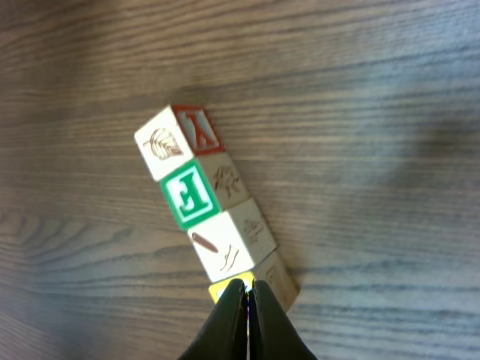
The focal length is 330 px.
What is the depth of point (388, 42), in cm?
13.7
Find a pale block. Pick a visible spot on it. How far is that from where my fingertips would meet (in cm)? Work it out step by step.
Where the fingertips would meet: pixel (245, 297), depth ≈ 9.5 cm
Pale block: pixel (232, 238), depth ≈ 15.6 cm
Ahead = object depth - fingertip depth = 15.6 - 9.5 = 6.1 cm
Right of the fingertips ≈ -0.6 cm
Down from the fingertips ≈ -0.6 cm
Distance = sqrt(ahead^2 + right^2 + down^2) = sqrt(6.1^2 + (-0.6)^2 + (-0.6)^2) = 6.2 cm
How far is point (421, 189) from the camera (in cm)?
14.0
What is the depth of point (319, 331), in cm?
17.7
